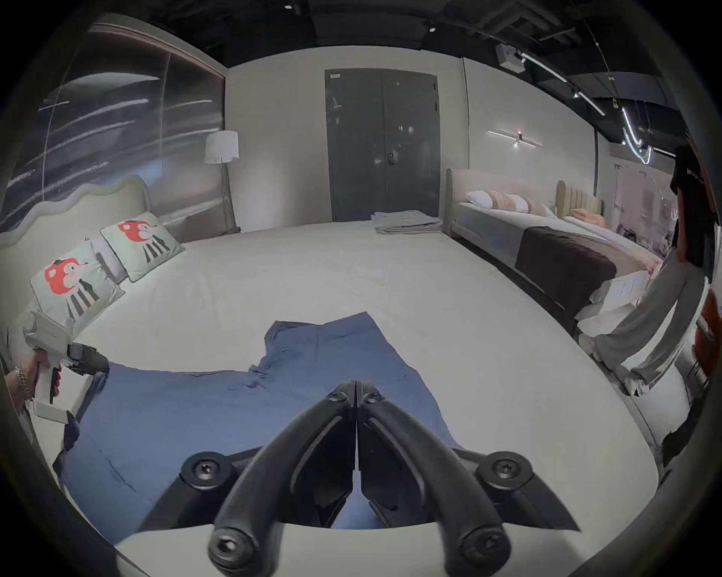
> What's the z-distance of pixel (463, 231) from the camera? (Unit: feet) No need to be exact. Reply in plain English.
The camera is separated from pixel (463, 231) by 7 ft.
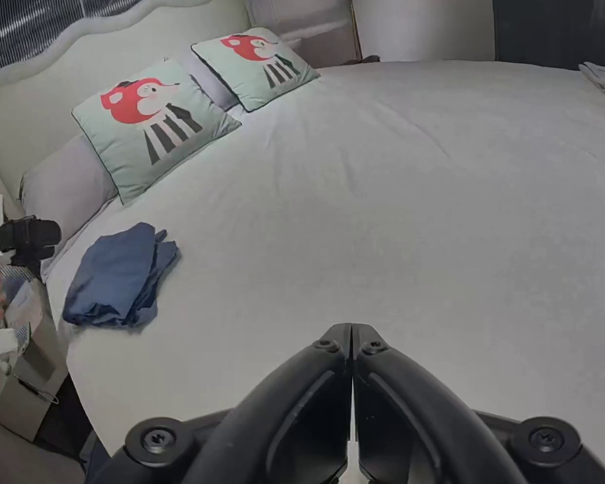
> What's the z-distance of pixel (435, 223) from the camera? (Unit: feet) No need to be exact. Reply in plain English.
The camera is separated from pixel (435, 223) by 1 ft.
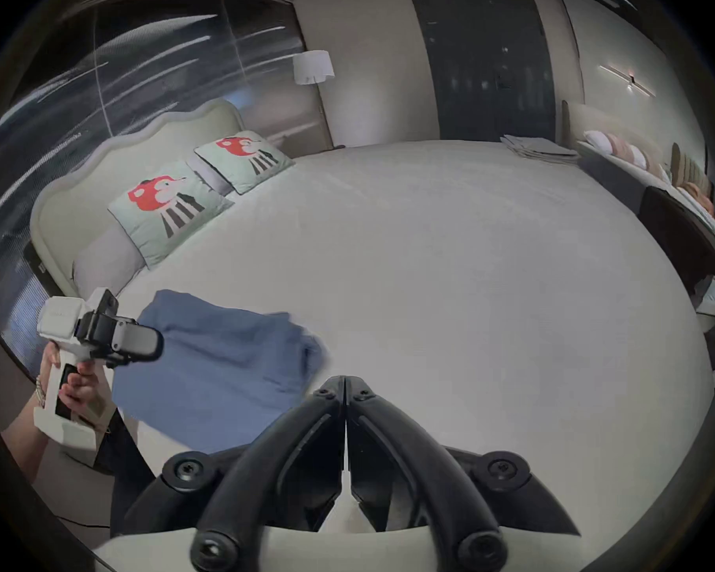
> What's the z-distance of pixel (360, 96) from the camera? (Unit: feet) No need to be exact. Reply in plain English.
The camera is separated from pixel (360, 96) by 7 ft.
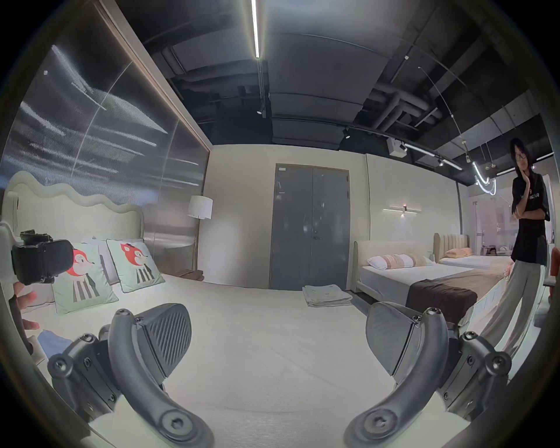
> What's the z-distance of pixel (338, 119) from the camera? (Unit: feet) No need to be exact. Reply in plain English.
The camera is separated from pixel (338, 119) by 7 ft.
